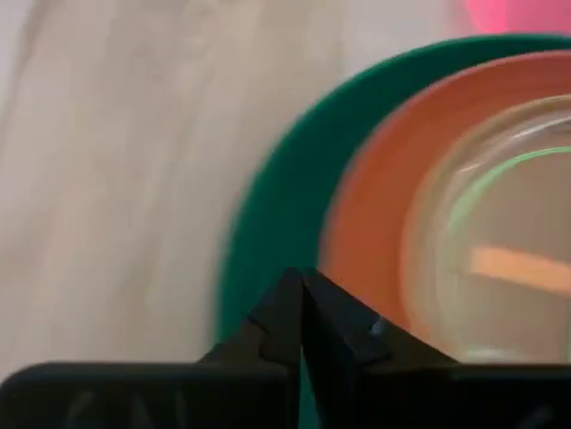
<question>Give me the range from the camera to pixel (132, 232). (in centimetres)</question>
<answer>19.6 cm</answer>
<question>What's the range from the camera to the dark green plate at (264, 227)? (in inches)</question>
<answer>6.1 in</answer>
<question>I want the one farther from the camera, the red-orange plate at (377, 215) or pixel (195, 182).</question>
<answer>pixel (195, 182)</answer>
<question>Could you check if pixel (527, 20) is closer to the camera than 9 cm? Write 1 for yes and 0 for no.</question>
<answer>0</answer>
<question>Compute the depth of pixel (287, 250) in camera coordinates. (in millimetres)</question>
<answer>156 mm</answer>
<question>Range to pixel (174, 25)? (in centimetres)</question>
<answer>22.6 cm</answer>
